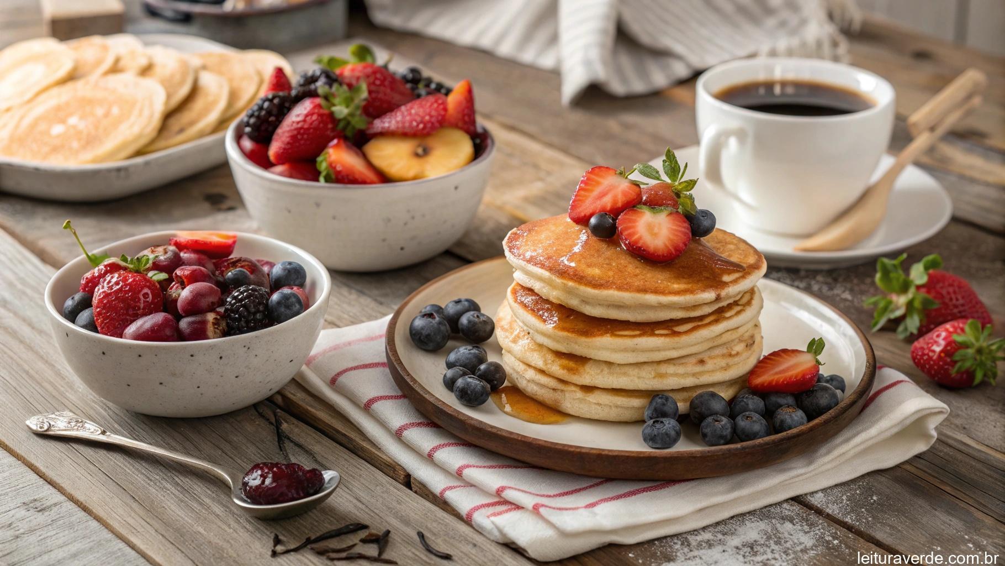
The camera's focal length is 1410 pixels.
1. How wide do my fingers need to spread to hold the white speckled bowl at <190, 361>? Roughly is fine. Tell me briefly.
Close to 0.12 m.
2. I need to know which is larger in reality, the bowl of mixed berries at <188, 319> or the white saucer. Tell me briefly.
The white saucer, I'd say.
3. How long is the wooden serving plate at <623, 438> in actual size? Roughly is fine. Tell me briefly.
Around 0.22 m long.
4. What's the depth to the white saucer? Roughly is fine. Tell me briefly.
0.87 m or so.
